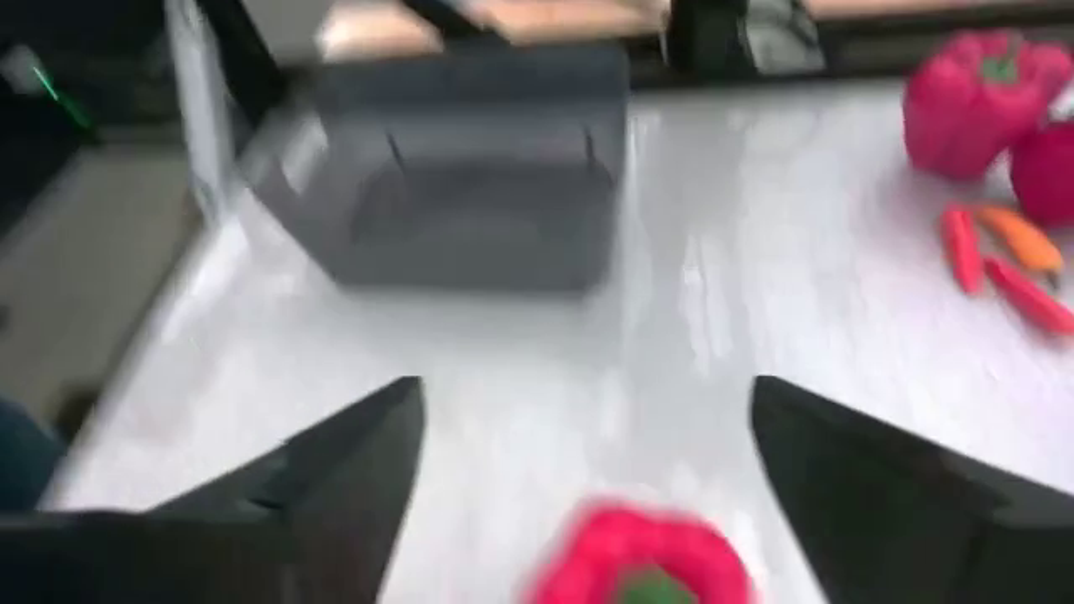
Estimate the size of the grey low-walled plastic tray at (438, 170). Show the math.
Actual size ≈ 21.9 cm
Opposite edges: (257, 161), (621, 169)
Size in the image = √((621 − 257)² + (169 − 161)²) = 364 px
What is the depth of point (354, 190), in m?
0.385
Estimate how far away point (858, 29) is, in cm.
41.6
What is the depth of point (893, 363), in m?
0.275
